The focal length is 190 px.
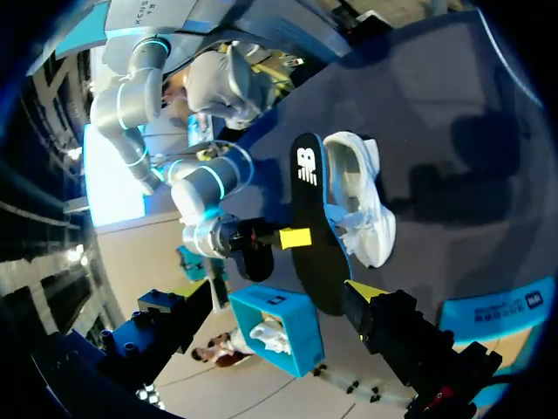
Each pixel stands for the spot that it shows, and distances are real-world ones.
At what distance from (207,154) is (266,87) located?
0.94 meters

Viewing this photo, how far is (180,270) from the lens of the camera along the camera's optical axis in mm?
2144

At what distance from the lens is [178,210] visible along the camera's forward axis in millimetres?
2066

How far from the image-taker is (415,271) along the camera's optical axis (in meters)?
0.31

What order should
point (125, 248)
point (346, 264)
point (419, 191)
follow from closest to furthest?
point (346, 264) < point (419, 191) < point (125, 248)

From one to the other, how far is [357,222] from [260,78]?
123.6cm

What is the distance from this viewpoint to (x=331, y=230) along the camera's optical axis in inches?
8.40

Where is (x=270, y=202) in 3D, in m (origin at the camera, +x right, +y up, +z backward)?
(-0.024, 0.040, -0.644)

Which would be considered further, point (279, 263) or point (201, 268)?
point (201, 268)

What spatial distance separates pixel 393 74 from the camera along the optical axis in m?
0.26

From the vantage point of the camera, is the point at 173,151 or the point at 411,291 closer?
the point at 411,291

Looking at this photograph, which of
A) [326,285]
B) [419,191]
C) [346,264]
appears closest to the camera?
[346,264]

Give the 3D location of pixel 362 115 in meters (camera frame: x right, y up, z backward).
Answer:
(0.195, 0.226, -0.350)

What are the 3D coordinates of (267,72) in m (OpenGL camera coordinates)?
(-0.112, 1.510, -1.561)

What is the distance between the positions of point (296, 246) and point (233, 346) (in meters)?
2.20

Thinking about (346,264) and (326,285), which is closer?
(346,264)

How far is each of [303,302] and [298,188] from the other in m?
0.42

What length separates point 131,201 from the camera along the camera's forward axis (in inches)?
58.08

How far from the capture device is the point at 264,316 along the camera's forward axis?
2.620ft

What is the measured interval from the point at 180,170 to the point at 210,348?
2149 mm

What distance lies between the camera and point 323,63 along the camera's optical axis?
0.65m

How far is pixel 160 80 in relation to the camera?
0.29m

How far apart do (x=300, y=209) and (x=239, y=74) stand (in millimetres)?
951
